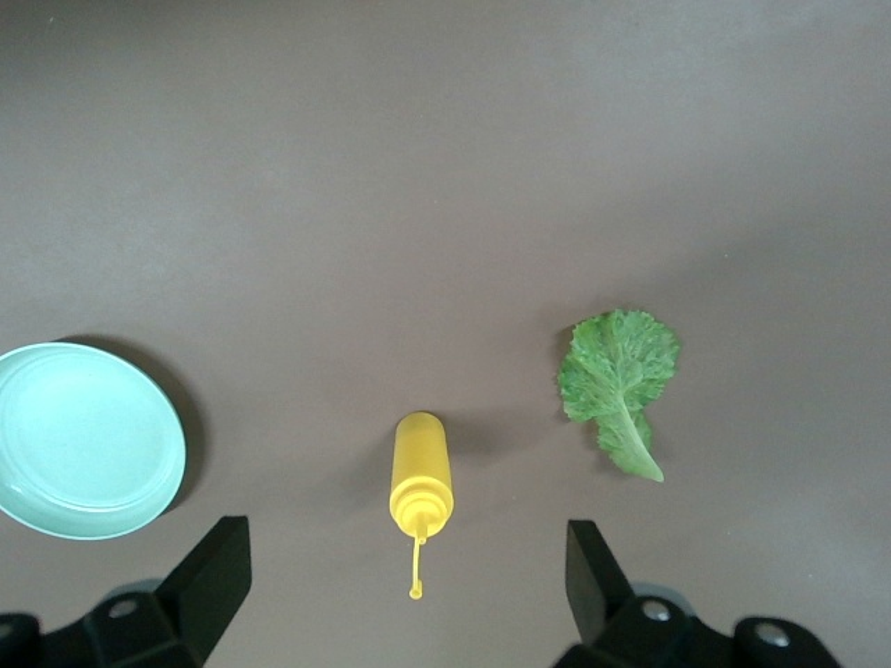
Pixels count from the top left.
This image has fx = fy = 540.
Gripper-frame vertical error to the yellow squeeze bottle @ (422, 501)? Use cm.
8.4 cm down

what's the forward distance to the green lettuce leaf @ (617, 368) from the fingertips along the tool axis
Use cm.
33.9 cm

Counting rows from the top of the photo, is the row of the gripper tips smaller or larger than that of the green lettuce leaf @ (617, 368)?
larger

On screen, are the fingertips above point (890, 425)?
no

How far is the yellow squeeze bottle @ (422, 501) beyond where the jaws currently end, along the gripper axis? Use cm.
21.4 cm

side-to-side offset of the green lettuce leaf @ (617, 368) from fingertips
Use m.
0.172 m to the right

